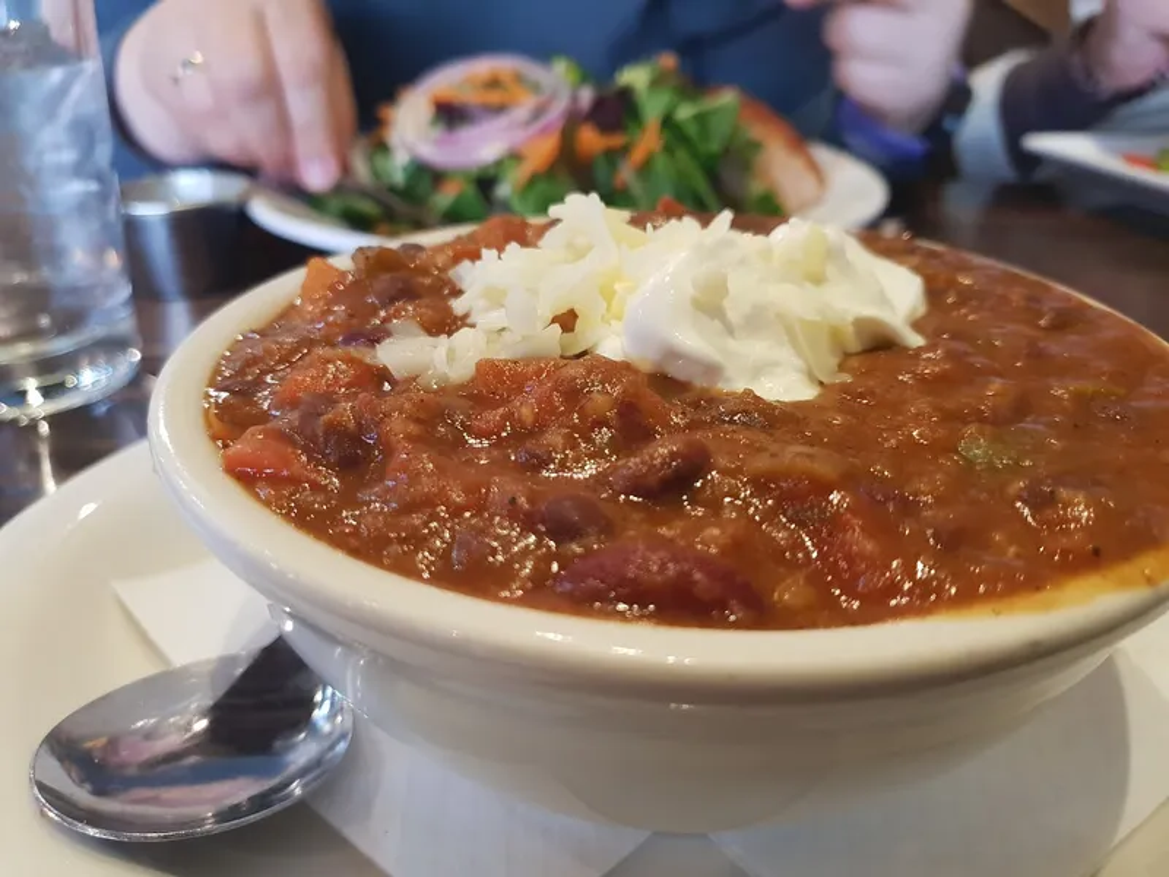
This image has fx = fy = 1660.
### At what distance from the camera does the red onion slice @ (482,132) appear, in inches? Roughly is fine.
24

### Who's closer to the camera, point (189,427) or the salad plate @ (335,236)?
point (189,427)

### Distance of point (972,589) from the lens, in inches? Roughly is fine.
12

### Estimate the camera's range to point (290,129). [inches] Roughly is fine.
26

